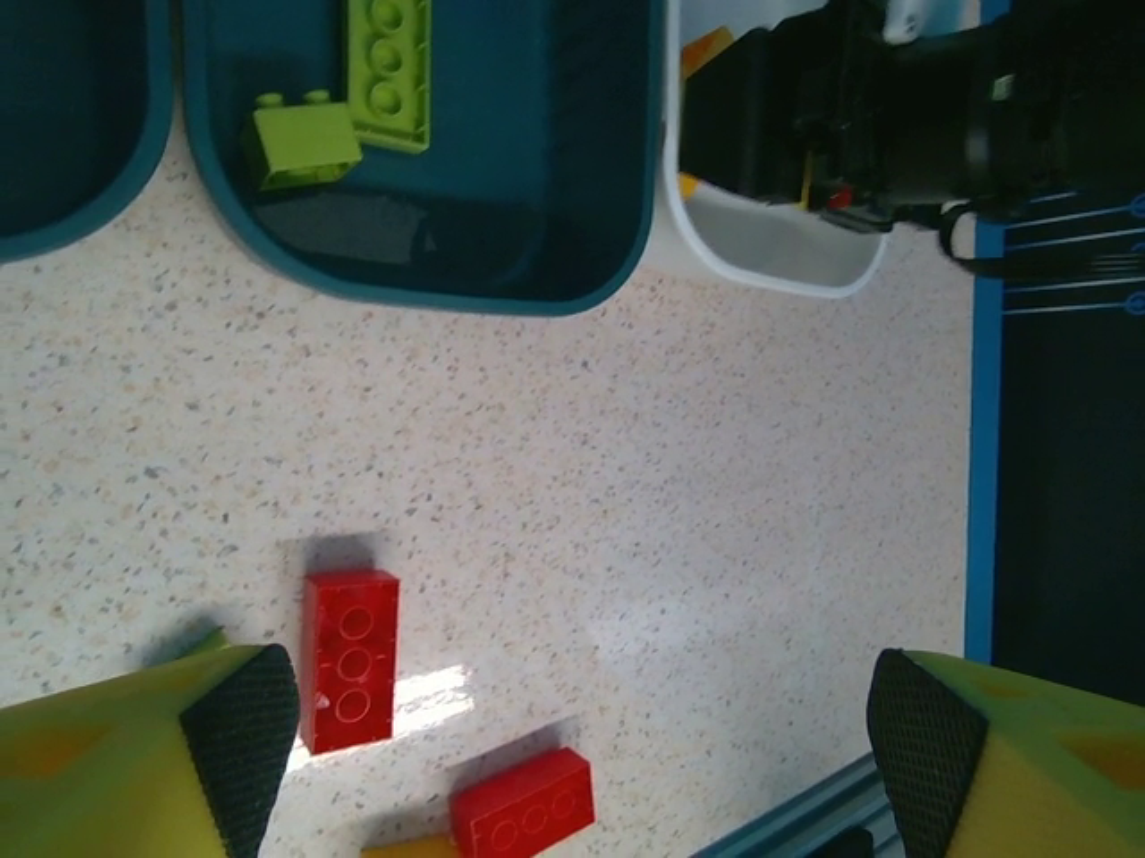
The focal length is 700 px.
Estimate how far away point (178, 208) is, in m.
0.239
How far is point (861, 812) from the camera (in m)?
0.508
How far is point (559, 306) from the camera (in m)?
0.251
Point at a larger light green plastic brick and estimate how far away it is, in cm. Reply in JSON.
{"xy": [387, 31], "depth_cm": 26.1}
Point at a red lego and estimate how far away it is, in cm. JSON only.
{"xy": [347, 606], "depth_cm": 26.0}
